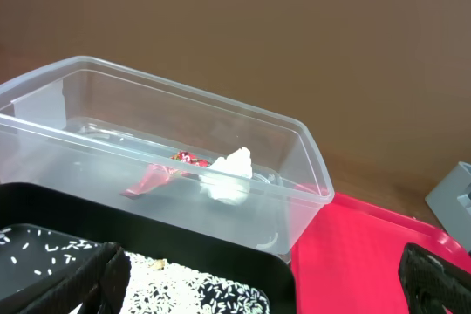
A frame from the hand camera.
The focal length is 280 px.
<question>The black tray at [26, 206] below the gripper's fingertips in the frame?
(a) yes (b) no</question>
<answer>(b) no</answer>
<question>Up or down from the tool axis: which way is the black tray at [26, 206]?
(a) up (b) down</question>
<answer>(b) down</answer>
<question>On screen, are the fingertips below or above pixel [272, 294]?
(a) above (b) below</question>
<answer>(a) above</answer>
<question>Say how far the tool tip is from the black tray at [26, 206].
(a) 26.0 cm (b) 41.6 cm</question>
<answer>(a) 26.0 cm</answer>
